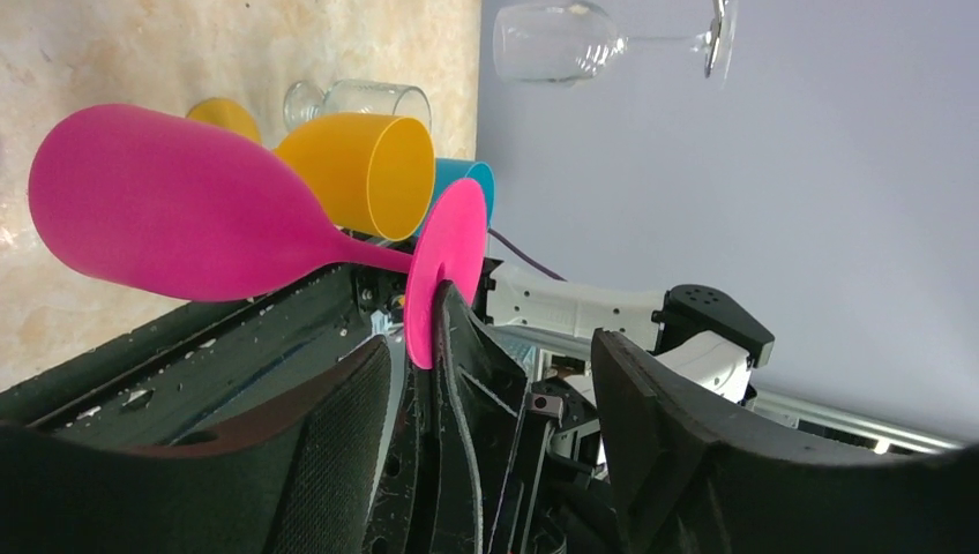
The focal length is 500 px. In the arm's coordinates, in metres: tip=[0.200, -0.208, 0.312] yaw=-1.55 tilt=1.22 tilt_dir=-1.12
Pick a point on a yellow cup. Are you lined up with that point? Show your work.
Yellow cup: pixel (218, 112)
Spot straight below the gripper: (173, 266)
Offset right in the image ≈ 0.169 m
Offset up in the image ≈ 0.026 m
Image right, in the arm's axes = (cos(yaw), sin(yaw)) = (cos(-1.55), sin(-1.55)) = (0.021, -1.000)
Image up, in the arm's axes = (-sin(yaw), cos(yaw)) = (1.000, 0.021)
Move = offset right · image right + offset up · image up = 0.169 · (0.021, -1.000) + 0.026 · (1.000, 0.021) = (0.030, -0.168) m
Goal = tip + move = (0.200, -0.208) + (0.030, -0.168) = (0.230, -0.376) m
Length of the move = √(0.030² + (-0.168)²) = 0.171 m
Lined up (within 0.02 m)? 0.171 ≥ 0.02, so no
